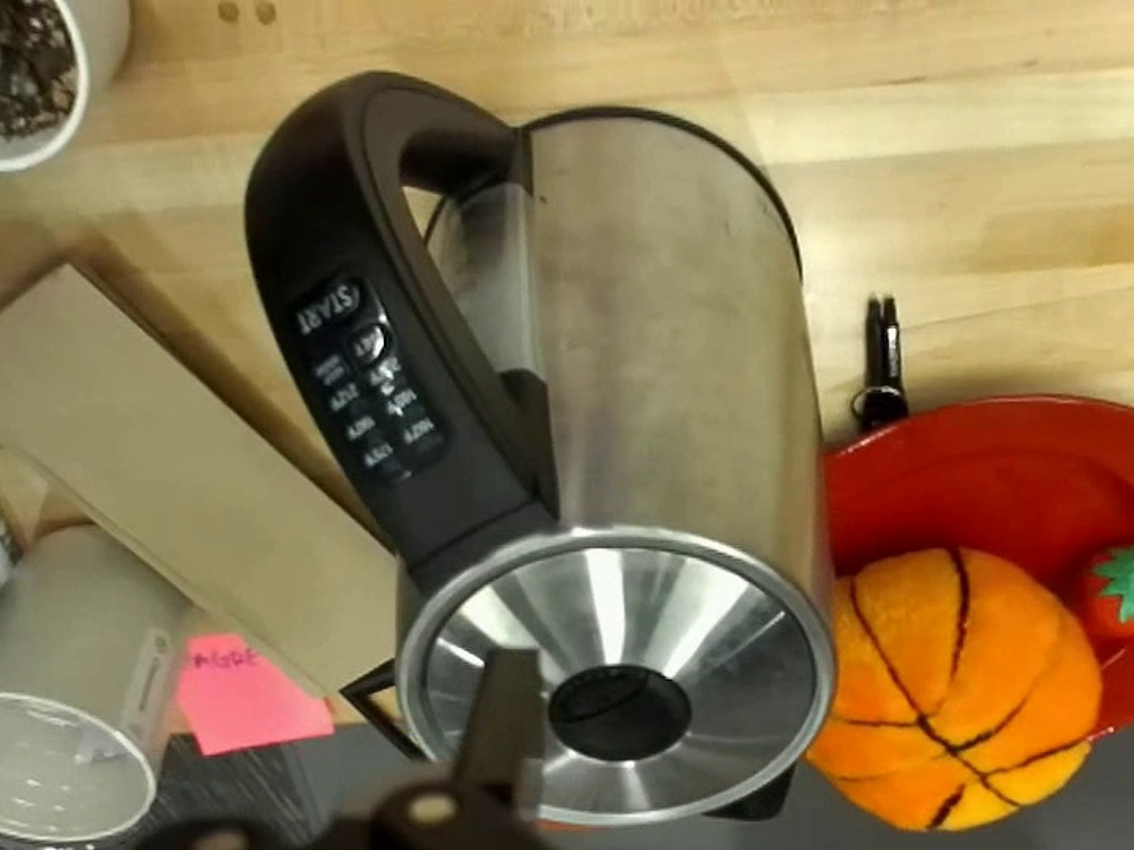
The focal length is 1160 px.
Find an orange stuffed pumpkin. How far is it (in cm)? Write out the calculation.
Position in the image: (948, 681)
Edge pixels: (936, 830), (984, 552)
Span in the image = sqrt((984 - 936)^2 + (830 - 552)^2) = 282 px
Physical span: about 13.3 cm
Distance from the camera = focal length * physical span / span in the image = 1160 * 13.3 / 282 = 54.7 cm
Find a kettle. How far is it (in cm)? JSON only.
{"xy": [672, 348], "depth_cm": 32.0}
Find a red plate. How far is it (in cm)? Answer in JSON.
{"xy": [1011, 460], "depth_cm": 53.3}
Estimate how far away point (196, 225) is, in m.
0.457
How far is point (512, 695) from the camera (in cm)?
14.2
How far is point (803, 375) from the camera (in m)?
0.362
